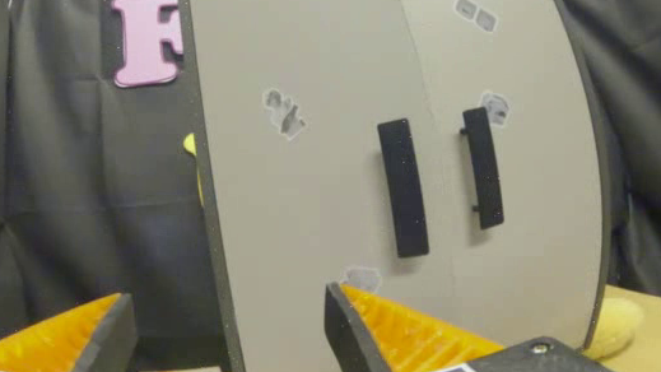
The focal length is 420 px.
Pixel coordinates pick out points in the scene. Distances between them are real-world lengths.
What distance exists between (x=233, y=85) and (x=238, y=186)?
0.447 feet

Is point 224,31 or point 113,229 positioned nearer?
point 224,31

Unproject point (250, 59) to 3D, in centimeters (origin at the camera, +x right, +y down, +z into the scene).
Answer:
(-9.3, -17.1, 45.5)

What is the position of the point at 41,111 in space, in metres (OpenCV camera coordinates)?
(-0.784, -0.198, 0.893)

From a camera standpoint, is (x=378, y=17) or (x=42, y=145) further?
(x=42, y=145)

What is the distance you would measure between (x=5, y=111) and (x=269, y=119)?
3.109 feet

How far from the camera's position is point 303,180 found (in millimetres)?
458

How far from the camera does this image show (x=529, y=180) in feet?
1.652

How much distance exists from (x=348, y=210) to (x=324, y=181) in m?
0.046

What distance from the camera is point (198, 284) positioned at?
96.0 centimetres

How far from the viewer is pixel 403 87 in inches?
17.64

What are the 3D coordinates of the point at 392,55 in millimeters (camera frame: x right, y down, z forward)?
(78, -165, 447)

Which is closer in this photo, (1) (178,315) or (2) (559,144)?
(2) (559,144)

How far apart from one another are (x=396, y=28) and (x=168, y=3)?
0.864 metres

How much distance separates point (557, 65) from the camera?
1.640 feet

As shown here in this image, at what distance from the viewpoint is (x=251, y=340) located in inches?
18.58

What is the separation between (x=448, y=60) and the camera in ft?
1.598

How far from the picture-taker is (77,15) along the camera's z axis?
3.103ft

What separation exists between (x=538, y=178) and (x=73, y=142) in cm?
104.1

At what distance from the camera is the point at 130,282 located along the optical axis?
92.7 centimetres

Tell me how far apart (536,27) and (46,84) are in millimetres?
1179
